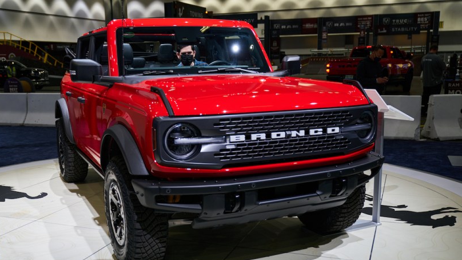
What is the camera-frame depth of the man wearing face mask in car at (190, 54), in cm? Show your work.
Edges: (177, 65), (207, 65)
Actual size parallel to the image plane ≈ 28.1 cm
Size in pixels = 207 − 177 = 30 px
Focal length ≈ 480 px
Distance from the camera = focal length × actual size / size in pixels = 480 × 28.1 / 30 = 449.6 cm
